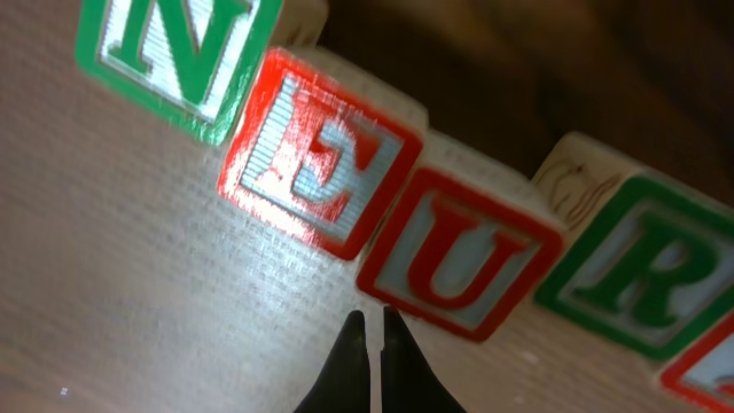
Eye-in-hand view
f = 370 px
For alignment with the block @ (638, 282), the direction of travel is right.
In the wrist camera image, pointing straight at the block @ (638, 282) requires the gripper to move up.
